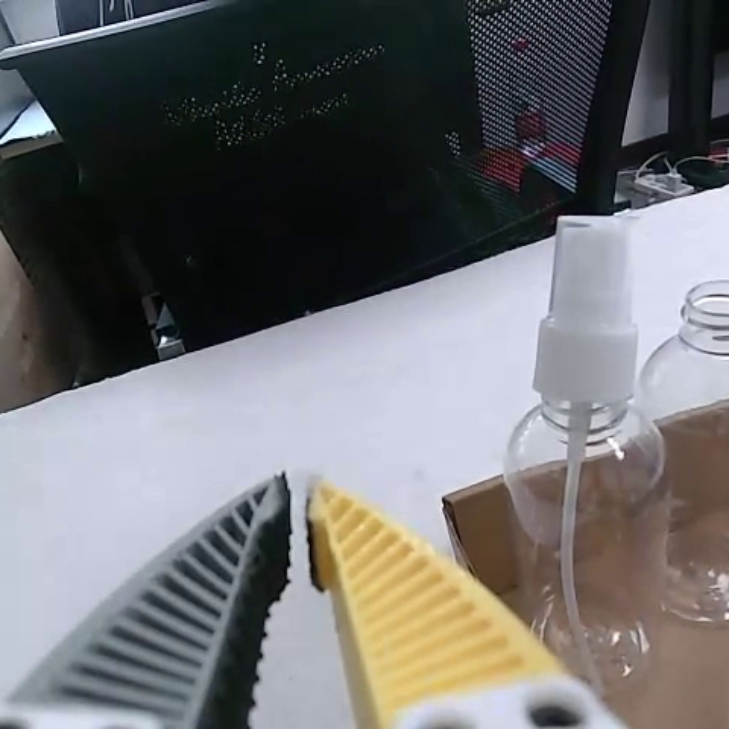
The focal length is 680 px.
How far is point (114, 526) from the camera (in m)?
0.348
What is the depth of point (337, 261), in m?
0.678
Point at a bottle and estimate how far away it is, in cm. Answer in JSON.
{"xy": [583, 462], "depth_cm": 17.6}
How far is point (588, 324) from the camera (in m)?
0.162
